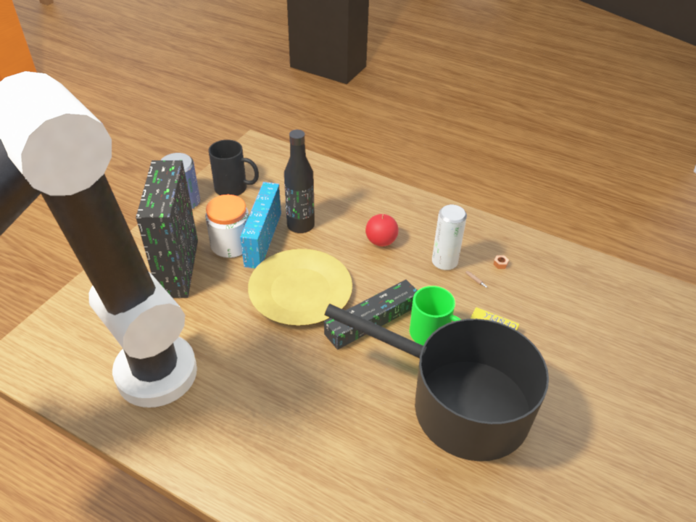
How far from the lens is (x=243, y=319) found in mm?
1250

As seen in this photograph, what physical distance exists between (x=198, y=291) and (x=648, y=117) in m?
2.370

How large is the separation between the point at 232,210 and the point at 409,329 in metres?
0.416

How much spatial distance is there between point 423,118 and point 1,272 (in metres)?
1.739

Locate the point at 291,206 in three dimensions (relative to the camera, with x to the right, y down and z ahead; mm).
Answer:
(-117, -113, 1373)

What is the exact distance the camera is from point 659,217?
7.990 feet

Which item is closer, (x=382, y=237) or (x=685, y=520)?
(x=685, y=520)

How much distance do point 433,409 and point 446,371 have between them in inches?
6.25

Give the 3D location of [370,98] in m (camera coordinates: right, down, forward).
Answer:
(0.102, -0.722, 2.976)

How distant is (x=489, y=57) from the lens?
326.4 centimetres

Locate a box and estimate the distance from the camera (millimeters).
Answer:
(261, 225), 1310 millimeters

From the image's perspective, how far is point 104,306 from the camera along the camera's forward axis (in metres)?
1.002

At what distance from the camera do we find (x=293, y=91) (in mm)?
3007

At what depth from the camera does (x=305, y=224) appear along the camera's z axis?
140.5cm

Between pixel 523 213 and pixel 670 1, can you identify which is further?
pixel 670 1

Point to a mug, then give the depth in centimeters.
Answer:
[432,306], 123.7 centimeters

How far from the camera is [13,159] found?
73.5cm

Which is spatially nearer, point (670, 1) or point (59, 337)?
point (59, 337)

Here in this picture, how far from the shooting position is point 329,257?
4.419ft
